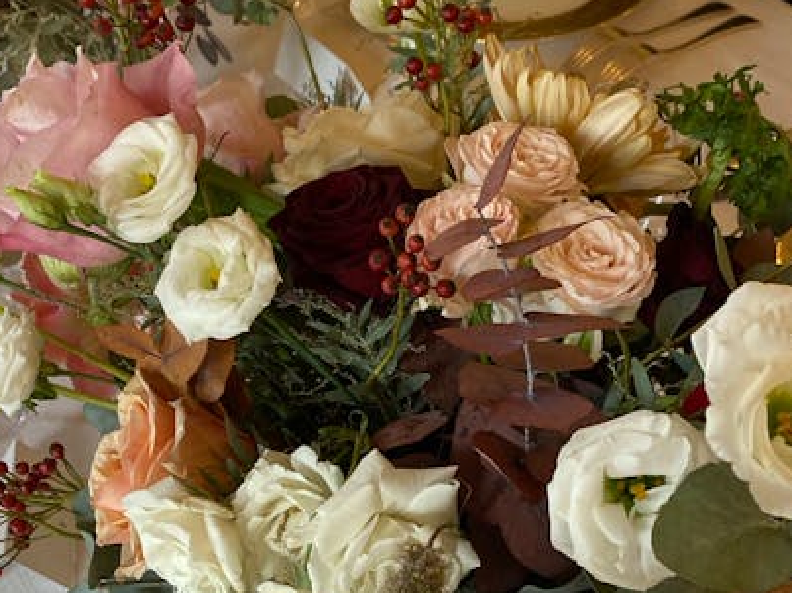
**the depth at the gold fork seen at (633,36)?
A) 117.8 cm
B) 196.1 cm
C) 42.5 cm
D) 70.8 cm**
A) 117.8 cm

**Work out how far the gold cutlery seen at (647,52) is from the camera's viewpoint.
A) 116.3 cm
B) 80.9 cm
C) 56.3 cm**
A) 116.3 cm

**What distance is there between the gold cutlery seen at (647,52) and the gold fork seen at (633,36) (cm)?**
2.1 cm

